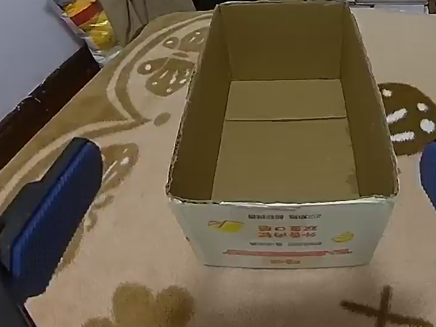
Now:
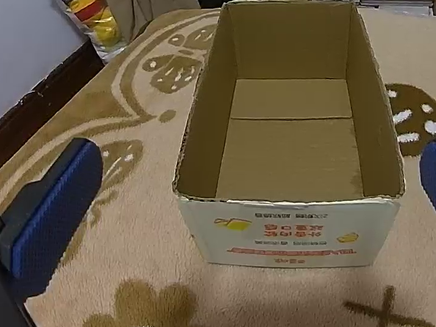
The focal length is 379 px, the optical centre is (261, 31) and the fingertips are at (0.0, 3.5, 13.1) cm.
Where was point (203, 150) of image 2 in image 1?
[197, 153]
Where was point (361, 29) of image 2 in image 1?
[354, 28]
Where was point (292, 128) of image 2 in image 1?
[287, 129]
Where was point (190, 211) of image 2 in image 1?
[183, 214]
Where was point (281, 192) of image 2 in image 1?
[275, 193]
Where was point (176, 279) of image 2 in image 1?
[173, 281]
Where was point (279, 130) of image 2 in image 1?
[274, 131]
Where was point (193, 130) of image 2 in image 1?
[186, 132]
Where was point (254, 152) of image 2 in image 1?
[249, 153]
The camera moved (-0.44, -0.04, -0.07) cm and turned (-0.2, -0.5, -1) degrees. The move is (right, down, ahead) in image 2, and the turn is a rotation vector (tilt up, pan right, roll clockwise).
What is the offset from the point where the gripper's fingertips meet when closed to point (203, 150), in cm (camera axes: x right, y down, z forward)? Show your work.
Match in image 1: (197, 153)
Lens distortion: small
Without the rotation = (197, 153) rotated by (0.2, 0.5, 1) degrees = (198, 150)
Shift in x = 198 - 203 = -5 px, too small to triangulate
Depth ≈ 29.3 cm
Right of the camera ≈ -4.7 cm
Down from the camera ≈ 9.6 cm
Offset = (right, down, depth) - fingertips = (-4.7, 9.6, 29.3) - (0.0, 3.5, 13.1) = (-4.7, 6.1, 16.2) cm
Is that point where the fingertips would close? no
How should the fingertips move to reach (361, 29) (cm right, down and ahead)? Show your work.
Match in image 1: (354, 28)
Lens distortion: small
Without the rotation = (354, 28) rotated by (0.2, 0.5, 1) degrees = (358, 28)
Shift in x = 358 - 361 = -3 px, too small to triangulate
Depth ≈ 35.3 cm
Right of the camera ≈ 9.6 cm
Down from the camera ≈ -0.3 cm
Offset = (right, down, depth) - fingertips = (9.6, -0.3, 35.3) - (0.0, 3.5, 13.1) = (9.6, -3.8, 22.2) cm
Is that point where the fingertips would close? no
